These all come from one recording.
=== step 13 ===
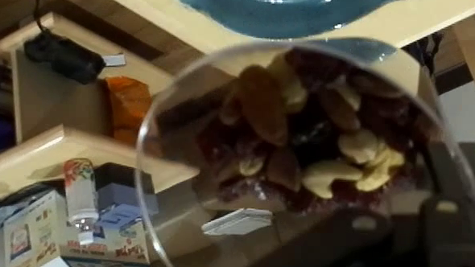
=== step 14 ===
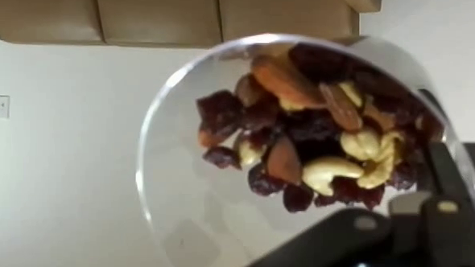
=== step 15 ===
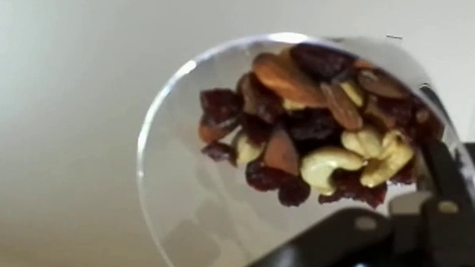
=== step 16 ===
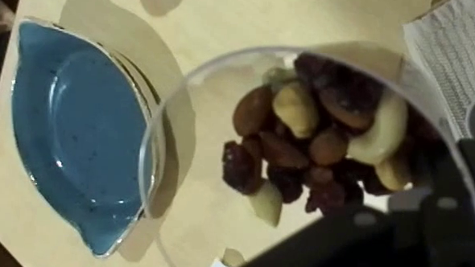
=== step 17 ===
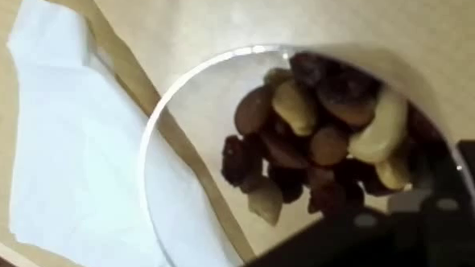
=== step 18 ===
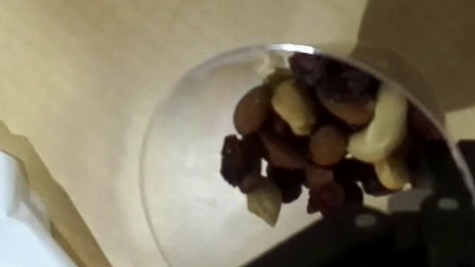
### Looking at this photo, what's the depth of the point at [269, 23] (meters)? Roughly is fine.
0.25 meters

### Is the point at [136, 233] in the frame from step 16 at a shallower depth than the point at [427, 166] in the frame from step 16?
nope

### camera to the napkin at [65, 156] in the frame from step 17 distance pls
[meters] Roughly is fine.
0.39 meters

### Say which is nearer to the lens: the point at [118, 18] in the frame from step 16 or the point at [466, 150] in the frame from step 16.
the point at [466, 150] in the frame from step 16

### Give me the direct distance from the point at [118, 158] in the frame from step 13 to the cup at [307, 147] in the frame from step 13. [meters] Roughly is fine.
1.32 meters

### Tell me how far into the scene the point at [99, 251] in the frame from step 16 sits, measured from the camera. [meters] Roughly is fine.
0.55 meters

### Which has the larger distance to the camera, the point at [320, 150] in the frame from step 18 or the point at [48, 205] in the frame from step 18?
the point at [48, 205] in the frame from step 18

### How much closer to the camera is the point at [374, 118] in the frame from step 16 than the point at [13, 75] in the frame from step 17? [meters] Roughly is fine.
0.23 meters

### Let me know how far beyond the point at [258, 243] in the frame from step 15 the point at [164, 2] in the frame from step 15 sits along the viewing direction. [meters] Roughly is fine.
2.27 meters

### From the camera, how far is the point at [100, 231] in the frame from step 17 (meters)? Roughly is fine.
0.41 meters

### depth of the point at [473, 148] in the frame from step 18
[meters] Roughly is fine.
0.15 meters

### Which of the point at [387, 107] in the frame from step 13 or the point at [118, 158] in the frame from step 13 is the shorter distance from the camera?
the point at [387, 107] in the frame from step 13

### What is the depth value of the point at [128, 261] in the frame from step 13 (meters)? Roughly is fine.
1.61 meters

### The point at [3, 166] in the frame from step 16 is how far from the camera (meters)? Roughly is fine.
0.69 meters

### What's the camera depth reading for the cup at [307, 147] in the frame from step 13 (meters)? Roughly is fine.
0.17 meters

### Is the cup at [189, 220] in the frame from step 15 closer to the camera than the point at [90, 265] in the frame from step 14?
yep

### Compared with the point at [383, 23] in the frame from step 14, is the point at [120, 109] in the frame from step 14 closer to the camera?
nope

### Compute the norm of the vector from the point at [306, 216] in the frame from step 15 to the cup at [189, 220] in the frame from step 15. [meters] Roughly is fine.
0.04 meters

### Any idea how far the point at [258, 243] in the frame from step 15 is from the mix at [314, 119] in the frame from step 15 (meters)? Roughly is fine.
0.05 meters

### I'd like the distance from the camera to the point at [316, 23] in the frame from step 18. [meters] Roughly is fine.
0.24 meters

